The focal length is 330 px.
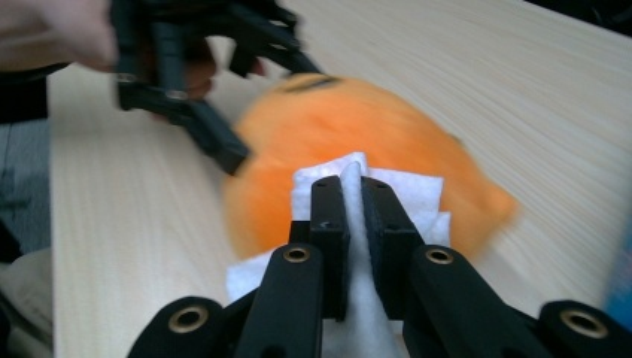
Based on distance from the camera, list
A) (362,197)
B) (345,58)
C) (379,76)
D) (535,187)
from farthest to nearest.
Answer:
1. (345,58)
2. (379,76)
3. (535,187)
4. (362,197)

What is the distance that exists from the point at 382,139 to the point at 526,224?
0.498ft

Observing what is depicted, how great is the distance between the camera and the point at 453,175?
119 millimetres

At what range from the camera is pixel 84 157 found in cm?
26.7

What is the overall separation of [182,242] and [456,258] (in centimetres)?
18.6

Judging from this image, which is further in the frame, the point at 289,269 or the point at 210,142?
the point at 210,142

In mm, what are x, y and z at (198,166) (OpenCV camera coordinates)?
(-93, -10, 257)

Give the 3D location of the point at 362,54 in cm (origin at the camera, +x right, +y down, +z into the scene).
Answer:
(5.4, -14.1, 36.8)

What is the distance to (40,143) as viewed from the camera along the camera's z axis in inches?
51.03

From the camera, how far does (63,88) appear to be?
1.106ft

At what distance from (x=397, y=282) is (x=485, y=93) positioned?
11.66 inches

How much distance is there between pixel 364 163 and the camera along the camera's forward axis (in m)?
0.119

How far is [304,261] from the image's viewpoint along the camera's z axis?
0.066 m

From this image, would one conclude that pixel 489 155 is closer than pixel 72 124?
Yes

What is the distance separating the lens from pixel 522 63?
346 mm

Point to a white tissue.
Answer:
(358, 185)

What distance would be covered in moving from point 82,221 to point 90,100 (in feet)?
0.521

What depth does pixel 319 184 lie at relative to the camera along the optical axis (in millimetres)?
97
